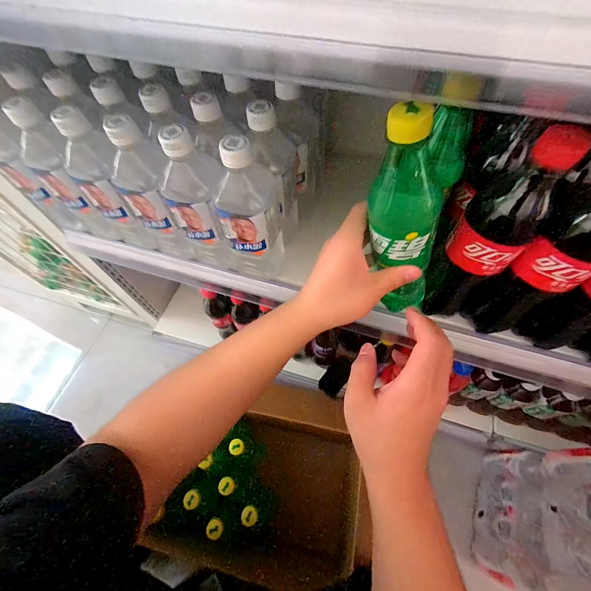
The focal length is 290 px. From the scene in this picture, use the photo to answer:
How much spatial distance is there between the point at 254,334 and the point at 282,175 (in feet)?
0.630

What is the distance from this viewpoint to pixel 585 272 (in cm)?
25.2

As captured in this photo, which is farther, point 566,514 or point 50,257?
point 50,257

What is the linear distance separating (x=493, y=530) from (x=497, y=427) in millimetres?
207

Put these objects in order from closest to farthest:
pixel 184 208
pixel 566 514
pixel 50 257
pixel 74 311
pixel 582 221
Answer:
pixel 582 221, pixel 184 208, pixel 566 514, pixel 50 257, pixel 74 311

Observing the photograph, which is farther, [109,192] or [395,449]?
[109,192]

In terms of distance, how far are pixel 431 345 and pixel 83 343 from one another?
1.233 m

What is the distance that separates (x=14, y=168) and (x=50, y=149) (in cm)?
6.9

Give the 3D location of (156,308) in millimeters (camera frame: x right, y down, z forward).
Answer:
(-403, 38, 851)

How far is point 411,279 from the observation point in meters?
0.289

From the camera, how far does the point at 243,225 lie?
1.088 feet

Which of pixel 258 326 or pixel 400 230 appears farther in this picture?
pixel 258 326

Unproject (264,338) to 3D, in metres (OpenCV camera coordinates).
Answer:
(-0.031, 0.044, 0.301)

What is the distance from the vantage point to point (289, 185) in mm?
379

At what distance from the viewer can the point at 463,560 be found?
0.684 metres

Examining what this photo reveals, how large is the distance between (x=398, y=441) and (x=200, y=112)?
15.10 inches

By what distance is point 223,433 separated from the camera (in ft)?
1.086

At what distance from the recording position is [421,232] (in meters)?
0.256

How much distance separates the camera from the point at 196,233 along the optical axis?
1.221 feet

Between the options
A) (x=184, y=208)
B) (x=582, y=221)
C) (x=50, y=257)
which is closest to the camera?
(x=582, y=221)

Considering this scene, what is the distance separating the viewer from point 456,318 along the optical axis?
1.294 ft

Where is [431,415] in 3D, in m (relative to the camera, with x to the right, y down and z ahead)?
(0.114, 0.101, 0.247)

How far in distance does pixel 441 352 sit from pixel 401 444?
0.278ft
